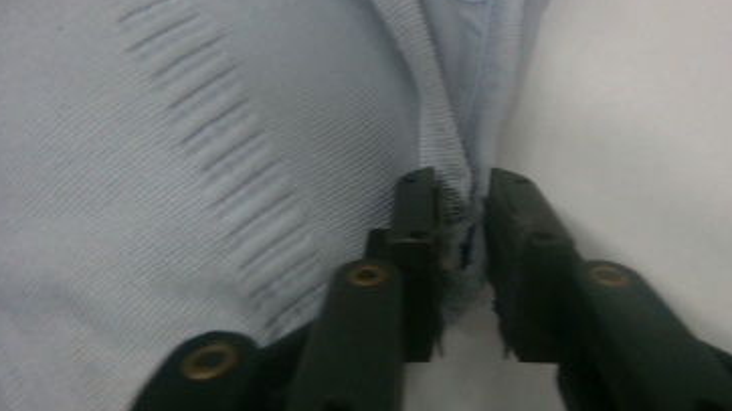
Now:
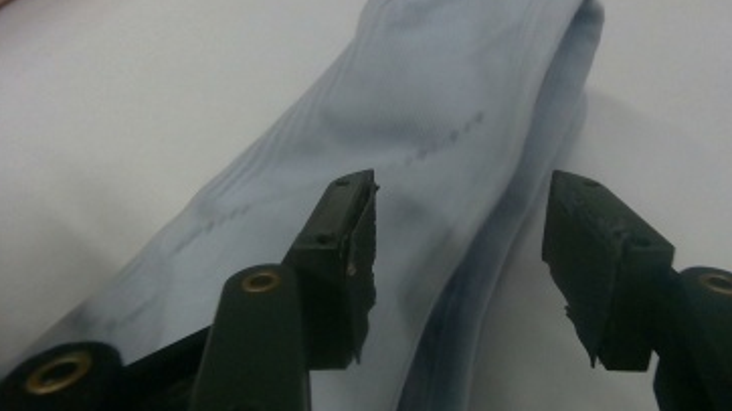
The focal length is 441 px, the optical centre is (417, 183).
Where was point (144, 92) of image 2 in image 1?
out of view
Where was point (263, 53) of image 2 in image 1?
out of view
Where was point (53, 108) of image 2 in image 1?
out of view
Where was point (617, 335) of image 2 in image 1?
on the gripper
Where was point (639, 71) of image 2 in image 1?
out of view
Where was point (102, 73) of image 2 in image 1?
out of view
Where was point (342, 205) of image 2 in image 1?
on the gripper
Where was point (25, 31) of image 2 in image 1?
out of view
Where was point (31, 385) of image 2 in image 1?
on the gripper
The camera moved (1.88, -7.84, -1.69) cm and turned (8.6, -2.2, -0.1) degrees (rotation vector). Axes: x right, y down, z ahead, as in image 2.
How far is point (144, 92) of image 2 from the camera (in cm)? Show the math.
Match in image 1: out of view, so can't triangulate
Depth by eye ≈ 23.3 cm
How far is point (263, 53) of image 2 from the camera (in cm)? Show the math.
Match in image 1: out of view, so can't triangulate
Depth by eye ≈ 24.1 cm
